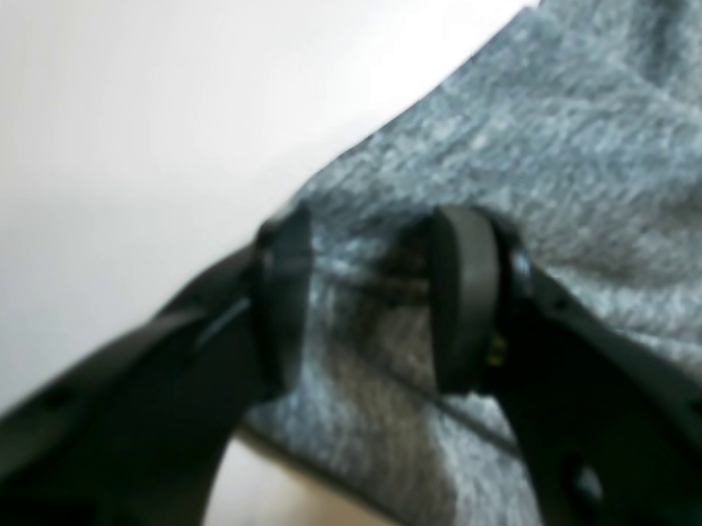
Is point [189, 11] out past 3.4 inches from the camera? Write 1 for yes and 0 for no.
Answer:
1
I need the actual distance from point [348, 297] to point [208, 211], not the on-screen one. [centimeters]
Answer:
Somewhere around 4.4 centimeters.
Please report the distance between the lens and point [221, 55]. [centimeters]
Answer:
I'd say 12.5 centimeters.
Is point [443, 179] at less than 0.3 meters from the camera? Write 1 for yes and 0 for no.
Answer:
1
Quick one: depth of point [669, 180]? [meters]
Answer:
The depth is 0.131 meters.
